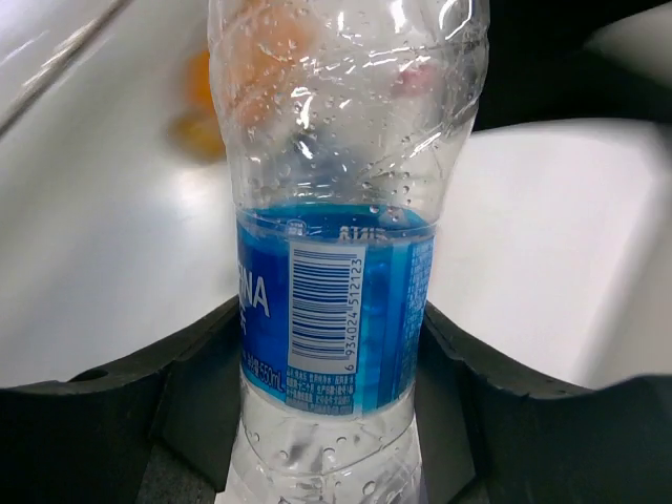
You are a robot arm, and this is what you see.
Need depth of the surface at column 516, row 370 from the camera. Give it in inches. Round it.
3 inches

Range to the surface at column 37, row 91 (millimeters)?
254 millimeters

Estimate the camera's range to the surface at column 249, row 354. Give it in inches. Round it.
4 inches

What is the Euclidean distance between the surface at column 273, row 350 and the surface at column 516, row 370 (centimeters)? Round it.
5 centimeters

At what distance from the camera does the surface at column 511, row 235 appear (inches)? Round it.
19 inches

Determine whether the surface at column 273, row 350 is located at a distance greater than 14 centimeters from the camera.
no

